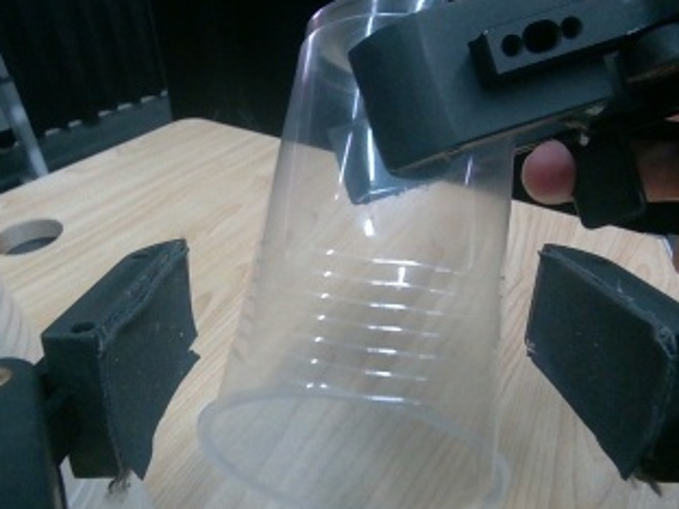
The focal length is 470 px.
(1) Which one's further back, the point at x=368, y=229 or the point at x=653, y=259?
Solution: the point at x=653, y=259
(2) Which one's further back, the point at x=131, y=42 or the point at x=562, y=88?
Solution: the point at x=131, y=42
(3) Which one's further back, the point at x=595, y=262 or the point at x=107, y=16?
Solution: the point at x=107, y=16
(4) Give me the direct distance from the point at x=107, y=16 to the point at x=562, y=88.
Solution: 2.432 meters
(5) How far back from the lens is the point at x=669, y=194?
Solution: 0.141 meters
(6) dist the point at x=131, y=42 to the point at x=595, y=262?
Solution: 2.480 meters
(7) Calculate the distance from the point at x=368, y=229 to the point at x=653, y=259.
Solution: 0.332 meters
